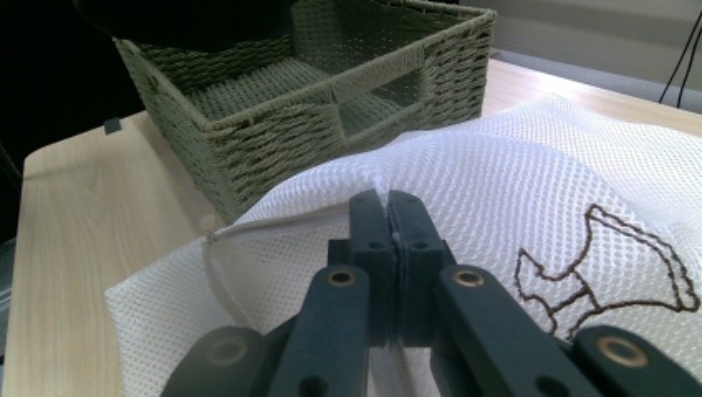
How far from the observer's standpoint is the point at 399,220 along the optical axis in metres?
0.096

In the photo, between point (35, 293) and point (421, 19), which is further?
point (421, 19)

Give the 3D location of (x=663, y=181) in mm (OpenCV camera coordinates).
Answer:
(227, -12, 259)

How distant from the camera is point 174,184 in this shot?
1.243 feet

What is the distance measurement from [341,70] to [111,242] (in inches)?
13.93

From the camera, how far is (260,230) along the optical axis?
0.167 meters

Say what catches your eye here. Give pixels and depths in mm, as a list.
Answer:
- basket (331, 91): 242 mm

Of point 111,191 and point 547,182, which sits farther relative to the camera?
point 111,191

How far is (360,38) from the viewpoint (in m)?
0.455

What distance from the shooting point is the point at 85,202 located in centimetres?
37.9

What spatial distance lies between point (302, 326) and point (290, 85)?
512mm

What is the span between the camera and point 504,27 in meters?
1.368

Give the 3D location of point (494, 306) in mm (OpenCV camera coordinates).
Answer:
(26, 20, 65)

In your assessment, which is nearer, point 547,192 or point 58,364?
point 547,192

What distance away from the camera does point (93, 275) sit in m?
0.297

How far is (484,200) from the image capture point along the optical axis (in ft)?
0.557

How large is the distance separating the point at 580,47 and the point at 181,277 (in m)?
1.457

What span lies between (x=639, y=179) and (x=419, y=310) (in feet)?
0.863
